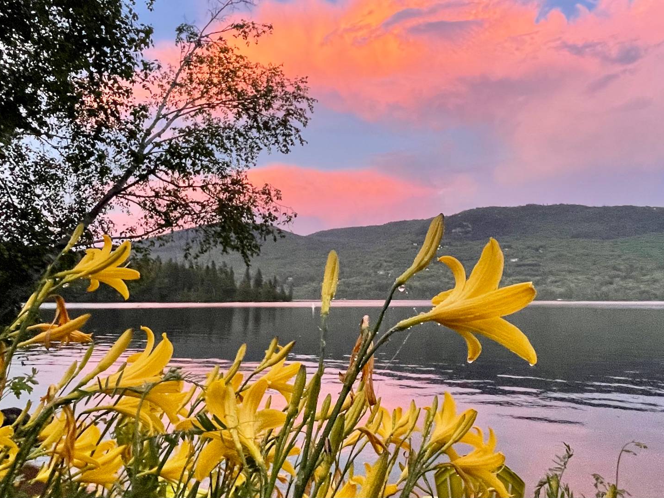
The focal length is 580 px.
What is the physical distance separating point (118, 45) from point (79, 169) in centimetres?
268

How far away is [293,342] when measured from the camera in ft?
2.63

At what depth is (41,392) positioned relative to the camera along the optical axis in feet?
45.6

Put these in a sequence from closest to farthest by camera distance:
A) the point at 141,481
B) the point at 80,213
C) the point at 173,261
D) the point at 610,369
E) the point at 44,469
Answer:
the point at 141,481, the point at 44,469, the point at 80,213, the point at 610,369, the point at 173,261

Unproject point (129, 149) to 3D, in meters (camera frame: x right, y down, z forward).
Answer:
(-3.79, -1.87, 10.98)

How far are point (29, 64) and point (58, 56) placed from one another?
4.59ft

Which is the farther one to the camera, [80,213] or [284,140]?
[284,140]

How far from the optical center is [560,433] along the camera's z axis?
19944 millimetres

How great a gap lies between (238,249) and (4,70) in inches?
202

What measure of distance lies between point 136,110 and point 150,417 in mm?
10850

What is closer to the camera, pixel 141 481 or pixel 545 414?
pixel 141 481

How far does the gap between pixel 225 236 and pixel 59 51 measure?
190 inches

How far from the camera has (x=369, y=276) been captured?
241ft

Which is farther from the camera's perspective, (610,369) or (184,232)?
(610,369)

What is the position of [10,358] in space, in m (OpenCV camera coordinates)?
(-0.43, 0.15, 0.79)

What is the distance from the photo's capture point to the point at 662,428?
2318 cm

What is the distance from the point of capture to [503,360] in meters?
42.4

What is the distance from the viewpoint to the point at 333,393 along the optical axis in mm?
17911

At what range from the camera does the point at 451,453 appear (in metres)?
0.88

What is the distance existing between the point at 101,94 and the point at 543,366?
3624 centimetres

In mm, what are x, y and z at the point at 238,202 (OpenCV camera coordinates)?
(-2005, -995, 12576)

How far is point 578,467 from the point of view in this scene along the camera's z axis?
653 inches

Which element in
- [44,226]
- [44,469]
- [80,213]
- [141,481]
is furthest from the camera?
[80,213]
